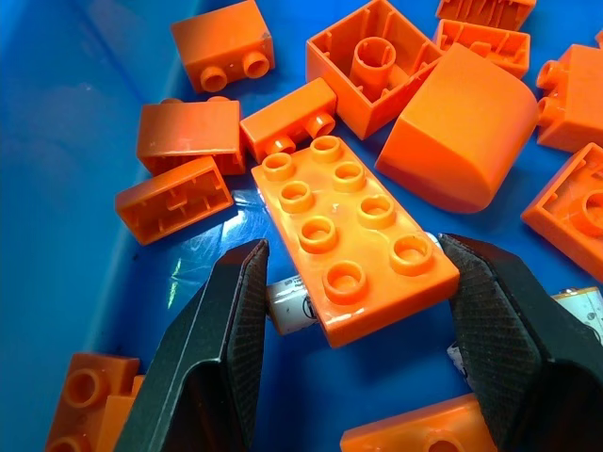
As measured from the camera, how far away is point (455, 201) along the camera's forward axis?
0.114 metres

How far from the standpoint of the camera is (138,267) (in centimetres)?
11.5

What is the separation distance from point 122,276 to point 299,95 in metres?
0.081

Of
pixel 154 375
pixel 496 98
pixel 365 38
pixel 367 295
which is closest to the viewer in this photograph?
pixel 154 375

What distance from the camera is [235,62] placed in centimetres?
13.3

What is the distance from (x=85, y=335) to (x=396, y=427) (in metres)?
0.086

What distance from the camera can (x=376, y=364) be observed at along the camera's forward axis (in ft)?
0.331

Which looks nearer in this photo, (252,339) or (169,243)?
(252,339)

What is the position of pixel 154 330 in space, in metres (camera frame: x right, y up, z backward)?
(-0.042, -0.030, -0.107)

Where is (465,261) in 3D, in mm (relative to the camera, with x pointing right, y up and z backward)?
(38, -8, -84)

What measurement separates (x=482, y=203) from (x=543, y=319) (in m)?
0.050

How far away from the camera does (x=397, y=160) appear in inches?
4.58

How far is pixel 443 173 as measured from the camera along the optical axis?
4.21 inches

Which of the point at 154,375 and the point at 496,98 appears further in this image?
the point at 496,98

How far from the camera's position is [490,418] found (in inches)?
2.87

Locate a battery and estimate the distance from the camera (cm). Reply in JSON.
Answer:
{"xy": [293, 305], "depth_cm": 9.5}

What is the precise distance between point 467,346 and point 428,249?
0.023 metres

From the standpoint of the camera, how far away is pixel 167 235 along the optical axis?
0.119m

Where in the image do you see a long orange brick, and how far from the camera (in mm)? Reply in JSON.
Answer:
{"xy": [353, 249], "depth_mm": 89}
